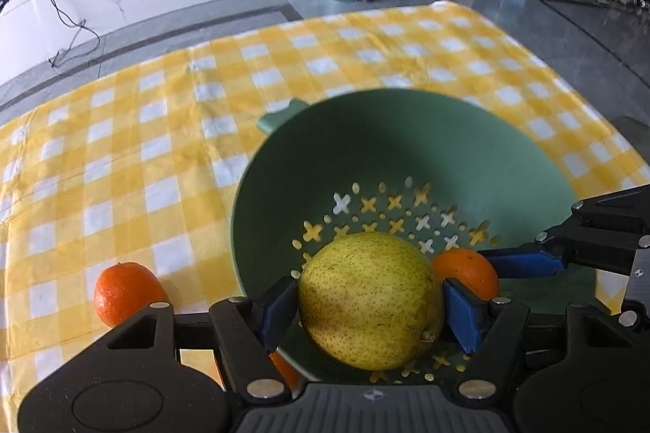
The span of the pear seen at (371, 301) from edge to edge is 5.5 centimetres.
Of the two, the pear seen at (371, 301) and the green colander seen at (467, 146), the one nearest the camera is the pear.
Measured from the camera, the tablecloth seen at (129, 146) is 27.4 centimetres away.
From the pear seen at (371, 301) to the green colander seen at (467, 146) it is 15.9 centimetres.
